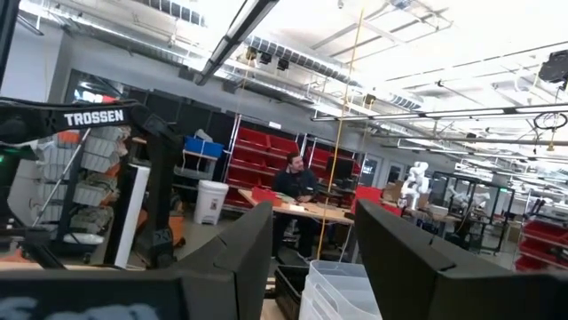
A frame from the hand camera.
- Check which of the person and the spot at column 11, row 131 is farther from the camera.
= person
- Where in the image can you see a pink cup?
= Not in the image
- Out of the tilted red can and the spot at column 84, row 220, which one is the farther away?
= Tilted red can not visible
